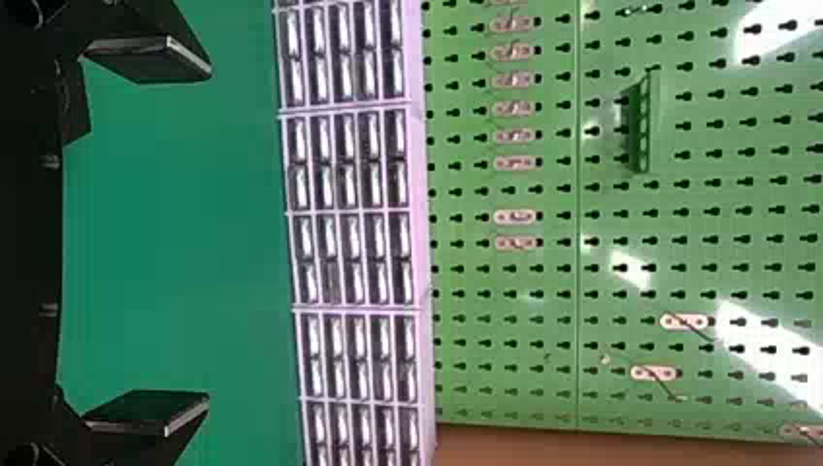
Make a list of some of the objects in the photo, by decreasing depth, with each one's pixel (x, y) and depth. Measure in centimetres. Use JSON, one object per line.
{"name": "green metal pegboard", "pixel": [627, 222], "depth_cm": 75.4}
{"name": "green metal bracket", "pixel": [641, 105], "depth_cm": 69.0}

